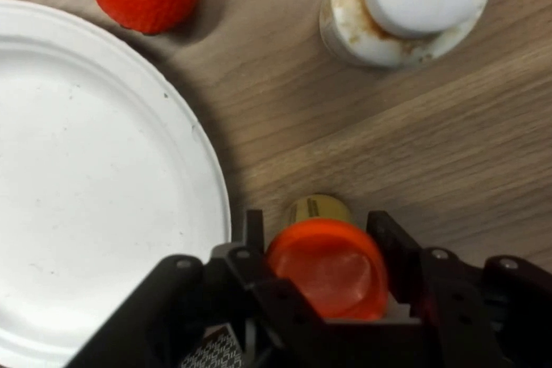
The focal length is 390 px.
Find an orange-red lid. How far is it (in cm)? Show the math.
Location: (329, 268)
Endpoints: (292, 223), (386, 309)
Size in pixels = √((386 − 292)² + (309 − 223)²) = 127 px
Physical size ≈ 4.6 cm
Depth = focal length × physical size / size in pixels = 390 × 4.6 / 127 = 14.1 cm
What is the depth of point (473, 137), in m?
0.185
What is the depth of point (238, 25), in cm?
18.4
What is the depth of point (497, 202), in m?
0.193
